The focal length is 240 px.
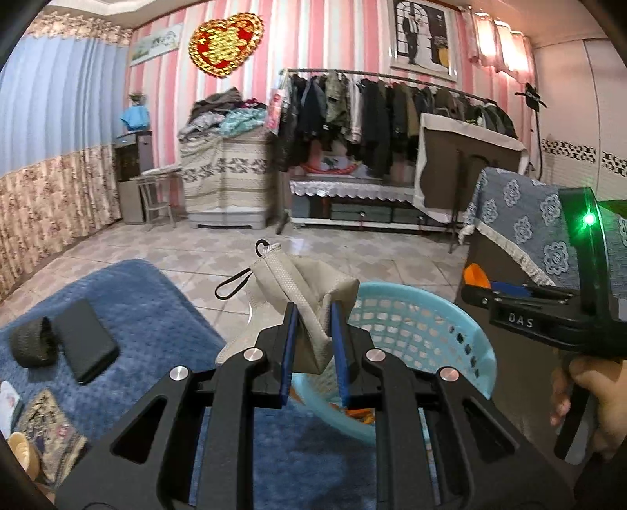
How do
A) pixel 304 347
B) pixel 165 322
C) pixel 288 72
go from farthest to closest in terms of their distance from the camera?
pixel 288 72 > pixel 165 322 > pixel 304 347

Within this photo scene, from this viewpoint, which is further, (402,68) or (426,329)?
(402,68)

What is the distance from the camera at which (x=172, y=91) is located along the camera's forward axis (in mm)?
1889

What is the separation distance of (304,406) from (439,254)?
5.707ft

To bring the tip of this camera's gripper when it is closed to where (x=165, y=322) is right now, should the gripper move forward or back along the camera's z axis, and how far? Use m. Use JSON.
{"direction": "forward", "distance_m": 0.126}

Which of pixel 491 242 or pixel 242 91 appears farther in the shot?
pixel 242 91

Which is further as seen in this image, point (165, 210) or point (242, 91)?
point (165, 210)

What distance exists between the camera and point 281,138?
163.4 centimetres

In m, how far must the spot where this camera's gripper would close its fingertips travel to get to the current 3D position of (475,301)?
0.15

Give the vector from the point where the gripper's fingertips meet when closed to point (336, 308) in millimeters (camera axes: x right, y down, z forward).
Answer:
(11, -6, -16)

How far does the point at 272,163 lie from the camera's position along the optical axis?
1913 mm

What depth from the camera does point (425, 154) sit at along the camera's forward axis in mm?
1468

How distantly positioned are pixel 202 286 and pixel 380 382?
4.277 feet

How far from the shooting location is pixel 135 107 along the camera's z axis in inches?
69.83

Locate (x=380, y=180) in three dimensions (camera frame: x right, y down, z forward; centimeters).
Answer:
(59.6, -61.7, 204.4)

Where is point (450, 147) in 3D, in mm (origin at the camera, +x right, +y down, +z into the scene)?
(999, -745, 1447)

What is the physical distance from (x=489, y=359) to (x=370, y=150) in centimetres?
170.6

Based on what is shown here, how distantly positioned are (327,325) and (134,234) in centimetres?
252.0

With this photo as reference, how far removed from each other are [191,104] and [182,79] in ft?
1.21

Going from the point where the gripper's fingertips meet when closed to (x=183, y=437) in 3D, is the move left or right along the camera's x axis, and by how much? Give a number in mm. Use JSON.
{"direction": "left", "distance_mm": 34}

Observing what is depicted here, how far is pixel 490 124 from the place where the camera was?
1414 millimetres

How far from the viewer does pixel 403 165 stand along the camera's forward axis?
203.6 centimetres

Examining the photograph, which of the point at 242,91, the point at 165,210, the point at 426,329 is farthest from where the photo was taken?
the point at 165,210

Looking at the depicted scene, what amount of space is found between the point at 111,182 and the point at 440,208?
10.997 feet

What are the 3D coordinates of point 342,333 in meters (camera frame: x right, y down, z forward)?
(0.011, 0.032, 0.089)

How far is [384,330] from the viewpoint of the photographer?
37.3 centimetres

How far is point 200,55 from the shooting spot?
1722 millimetres
